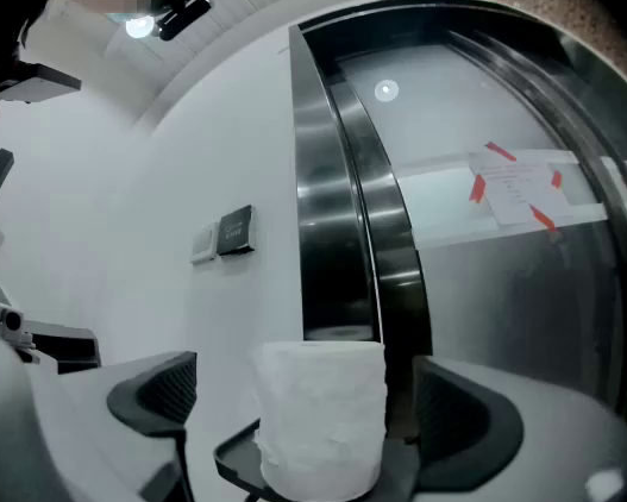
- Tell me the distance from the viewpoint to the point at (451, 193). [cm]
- Around 38.4 cm.
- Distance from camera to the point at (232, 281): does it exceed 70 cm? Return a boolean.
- False
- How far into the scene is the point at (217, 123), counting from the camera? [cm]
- It's about 59.8 cm away.
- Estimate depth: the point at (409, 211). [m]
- 0.411 m.
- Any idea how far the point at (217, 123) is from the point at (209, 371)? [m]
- It comes to 0.849 m.
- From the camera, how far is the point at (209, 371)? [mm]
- I'd say 259 mm.
